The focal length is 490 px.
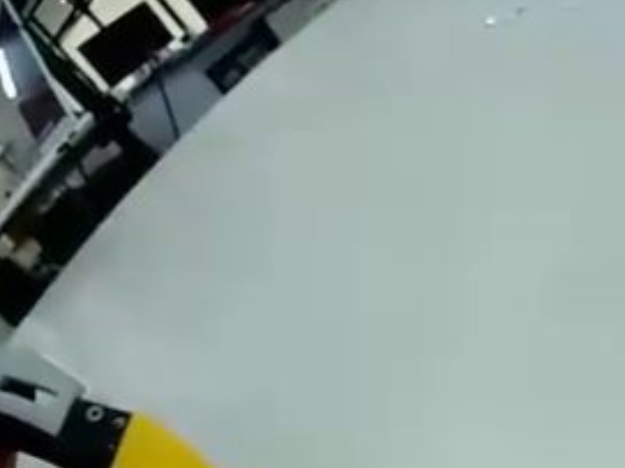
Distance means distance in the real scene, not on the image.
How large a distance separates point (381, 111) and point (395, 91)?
36mm

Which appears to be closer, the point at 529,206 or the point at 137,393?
the point at 529,206

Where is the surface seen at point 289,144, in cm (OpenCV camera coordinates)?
(-1.9, -7.7, 41.1)

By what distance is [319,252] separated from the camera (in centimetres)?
25.9

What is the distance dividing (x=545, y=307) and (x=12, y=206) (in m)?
0.645

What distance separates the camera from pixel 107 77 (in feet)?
7.949

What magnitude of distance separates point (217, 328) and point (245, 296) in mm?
24

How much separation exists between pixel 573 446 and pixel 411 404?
59 mm

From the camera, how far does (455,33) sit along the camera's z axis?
0.421m

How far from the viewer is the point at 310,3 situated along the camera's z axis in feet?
7.369

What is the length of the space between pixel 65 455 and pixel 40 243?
3817 mm

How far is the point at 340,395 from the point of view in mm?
176

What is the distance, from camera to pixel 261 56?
2180mm

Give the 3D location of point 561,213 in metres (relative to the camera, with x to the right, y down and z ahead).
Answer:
(0.104, -0.012, 0.186)

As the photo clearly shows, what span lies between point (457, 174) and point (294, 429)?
152mm

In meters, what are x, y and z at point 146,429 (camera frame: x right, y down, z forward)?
(-0.051, 0.059, 0.134)

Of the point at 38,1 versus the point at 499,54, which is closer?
the point at 499,54

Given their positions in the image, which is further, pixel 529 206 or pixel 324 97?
pixel 324 97

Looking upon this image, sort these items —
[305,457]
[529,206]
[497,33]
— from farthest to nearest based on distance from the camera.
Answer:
[497,33], [529,206], [305,457]

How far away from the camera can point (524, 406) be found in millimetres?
133

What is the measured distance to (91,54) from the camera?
7.726 ft

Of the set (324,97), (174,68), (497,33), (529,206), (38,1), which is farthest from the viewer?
(38,1)

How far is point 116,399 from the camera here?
10.19 inches
